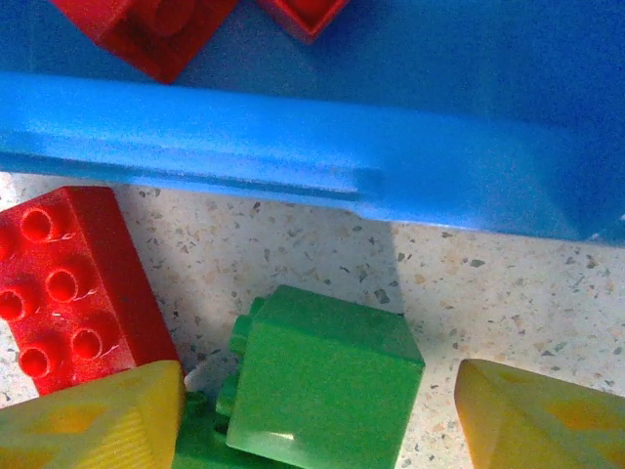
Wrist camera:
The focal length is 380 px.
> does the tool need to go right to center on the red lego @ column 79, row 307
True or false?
false
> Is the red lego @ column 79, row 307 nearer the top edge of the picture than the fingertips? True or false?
True.
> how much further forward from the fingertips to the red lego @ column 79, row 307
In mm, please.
The red lego @ column 79, row 307: 13 mm.
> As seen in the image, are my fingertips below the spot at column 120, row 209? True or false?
True.
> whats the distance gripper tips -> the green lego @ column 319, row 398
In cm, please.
It's 1.0 cm.
